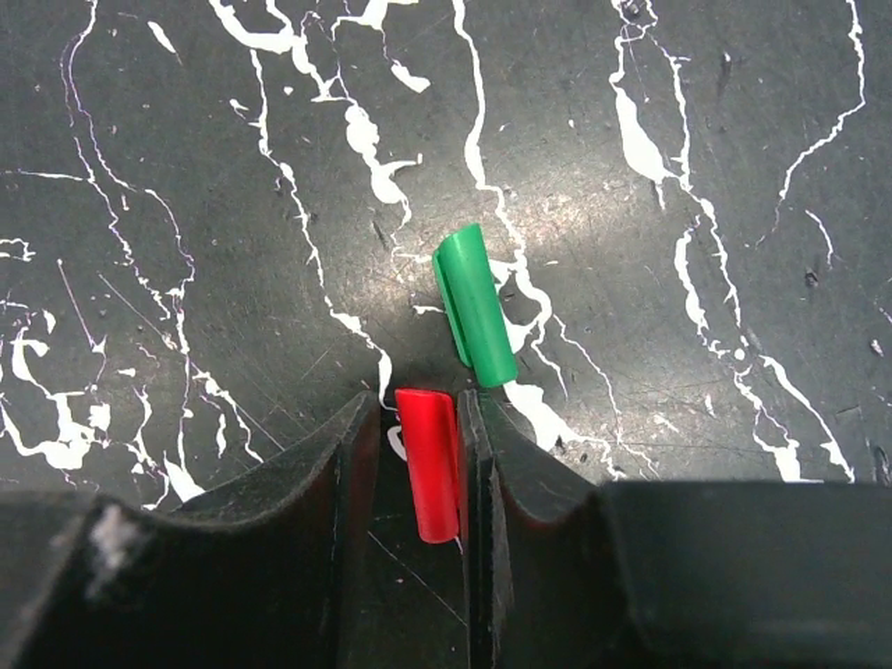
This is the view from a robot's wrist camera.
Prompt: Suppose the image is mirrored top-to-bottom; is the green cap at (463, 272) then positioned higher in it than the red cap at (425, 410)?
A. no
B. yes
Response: A

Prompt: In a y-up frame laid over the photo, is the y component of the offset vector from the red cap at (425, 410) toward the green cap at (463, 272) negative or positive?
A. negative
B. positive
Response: B

